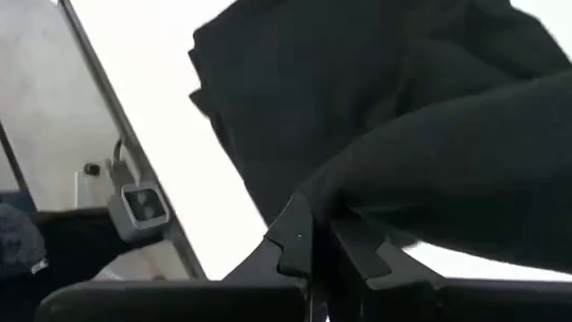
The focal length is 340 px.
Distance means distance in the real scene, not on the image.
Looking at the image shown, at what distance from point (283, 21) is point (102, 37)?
0.814 feet

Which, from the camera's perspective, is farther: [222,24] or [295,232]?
[222,24]

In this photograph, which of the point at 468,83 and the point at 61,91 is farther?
the point at 61,91

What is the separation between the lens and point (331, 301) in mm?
84

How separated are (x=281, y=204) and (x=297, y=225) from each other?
22.5 cm

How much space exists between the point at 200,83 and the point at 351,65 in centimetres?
15.8

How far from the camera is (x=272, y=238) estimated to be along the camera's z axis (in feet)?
0.244

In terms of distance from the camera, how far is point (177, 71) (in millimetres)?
364

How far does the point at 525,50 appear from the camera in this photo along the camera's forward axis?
0.231m

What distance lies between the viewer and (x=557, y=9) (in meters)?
0.229

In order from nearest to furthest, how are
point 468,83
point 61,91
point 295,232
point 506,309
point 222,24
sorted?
point 506,309 < point 295,232 < point 468,83 < point 222,24 < point 61,91

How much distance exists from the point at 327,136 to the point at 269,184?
6.9cm

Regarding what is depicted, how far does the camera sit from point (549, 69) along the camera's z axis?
8.89 inches

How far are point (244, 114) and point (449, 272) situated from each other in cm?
21.4

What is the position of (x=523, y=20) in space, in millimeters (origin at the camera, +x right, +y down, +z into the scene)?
(163, -96, 234)

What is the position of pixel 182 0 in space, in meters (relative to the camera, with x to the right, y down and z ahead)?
(-0.110, -0.170, 0.356)

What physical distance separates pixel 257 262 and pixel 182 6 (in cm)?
36.0

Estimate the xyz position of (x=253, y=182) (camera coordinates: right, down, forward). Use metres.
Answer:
(-0.030, 0.020, 0.315)

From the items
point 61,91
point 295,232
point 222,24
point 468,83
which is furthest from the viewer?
point 61,91

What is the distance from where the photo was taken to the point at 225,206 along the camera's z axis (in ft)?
1.137

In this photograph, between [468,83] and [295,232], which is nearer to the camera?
[295,232]

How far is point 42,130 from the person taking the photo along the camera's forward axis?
181.6 centimetres

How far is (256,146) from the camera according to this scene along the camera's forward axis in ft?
1.026
